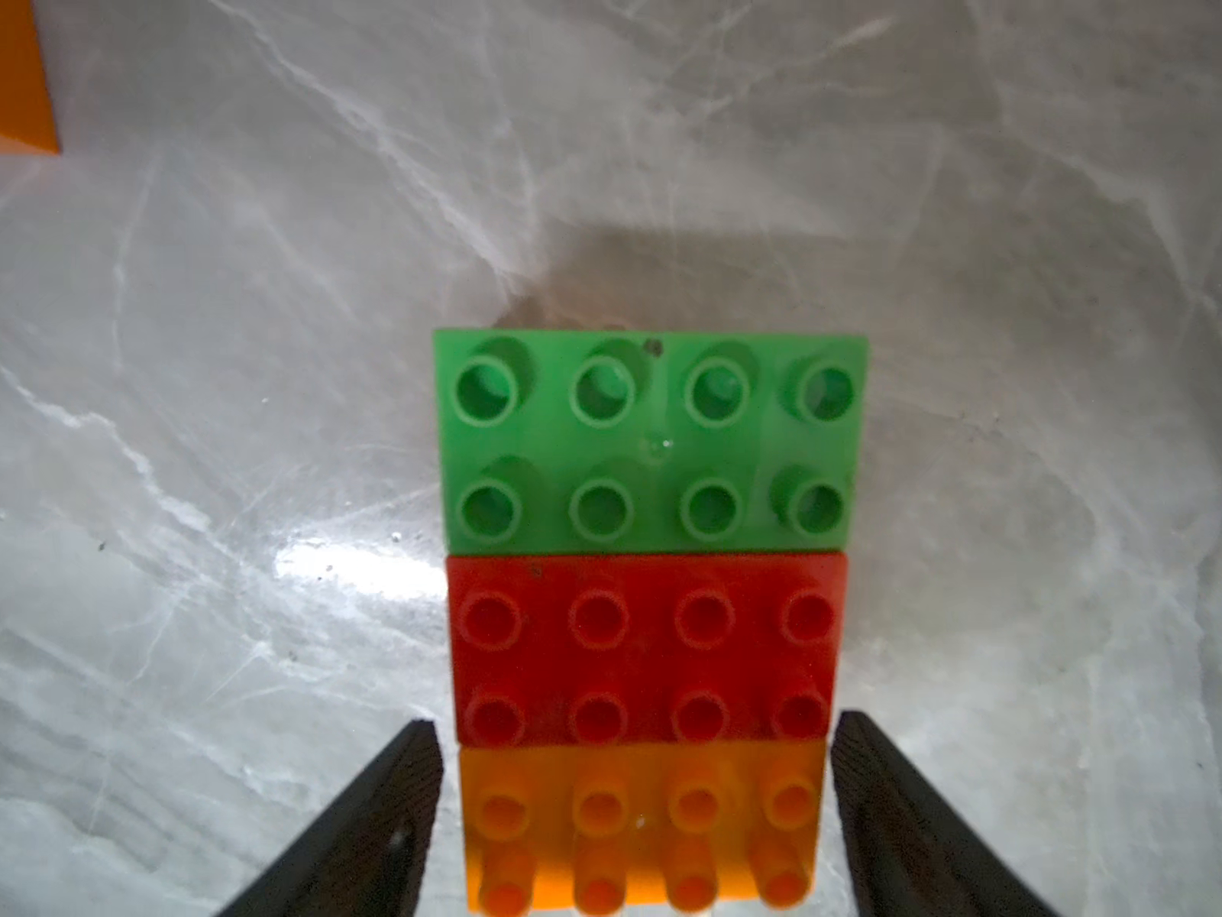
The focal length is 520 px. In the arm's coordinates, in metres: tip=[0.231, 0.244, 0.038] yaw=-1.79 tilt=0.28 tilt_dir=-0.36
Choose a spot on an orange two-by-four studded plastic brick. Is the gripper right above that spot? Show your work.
Orange two-by-four studded plastic brick: pixel (641, 827)
Going straight down, the gripper lands at: (625, 750)
Error right in the image ~ 0.002 m
Error up in the image ~ -0.007 m
Image right, in the arm's axes = (cos(yaw), sin(yaw)) = (cos(-1.79), sin(-1.79)) = (-0.217, -0.976)
Image up, in the arm's axes = (-sin(yaw), cos(yaw)) = (0.976, -0.217)
Move = error right * image right + error up * image up = 0.002 * (-0.217, -0.976) + (-0.007) * (0.976, -0.217) = (-0.007, 0.000) m
Goal = tip + move = (0.231, 0.244) + (-0.007, 0.000) = (0.224, 0.244) m
Length of the move = sqrt((-0.007)**2 + 0.000**2) = 0.007 m
Lined up (within 0.02 m)? 0.007 < 0.02, so yes
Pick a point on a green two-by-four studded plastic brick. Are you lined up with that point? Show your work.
Green two-by-four studded plastic brick: pixel (651, 441)
Going straight down, the gripper lands at: (625, 750)
Error right in the image ~ 0.003 m
Error up in the image ~ 0.055 m
Image right, in the arm's axes = (cos(yaw), sin(yaw)) = (cos(-1.79), sin(-1.79)) = (-0.217, -0.976)
Image up, in the arm's axes = (-sin(yaw), cos(yaw)) = (0.976, -0.217)
Move = error right * image right + error up * image up = 0.003 * (-0.217, -0.976) + 0.055 * (0.976, -0.217) = (0.053, -0.015) m
Goal = tip + move = (0.231, 0.244) + (0.053, -0.015) = (0.284, 0.229) m
Length of the move = sqrt(0.053**2 + (-0.015)**2) = 0.055 m
Lined up (within 0.02 m)? 0.055 >= 0.02, so no
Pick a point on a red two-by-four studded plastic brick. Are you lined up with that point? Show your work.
Red two-by-four studded plastic brick: pixel (644, 651)
Going straight down, the gripper lands at: (625, 750)
Error right in the image ~ 0.002 m
Error up in the image ~ 0.024 m
Image right, in the arm's axes = (cos(yaw), sin(yaw)) = (cos(-1.79), sin(-1.79)) = (-0.217, -0.976)
Image up, in the arm's axes = (-sin(yaw), cos(yaw)) = (0.976, -0.217)
Move = error right * image right + error up * image up = 0.002 * (-0.217, -0.976) + 0.024 * (0.976, -0.217) = (0.023, -0.007) m
Goal = tip + move = (0.231, 0.244) + (0.023, -0.007) = (0.254, 0.237) m
Length of the move = sqrt(0.023**2 + (-0.007)**2) = 0.024 m
Lined up (within 0.02 m)? 0.024 >= 0.02, so no
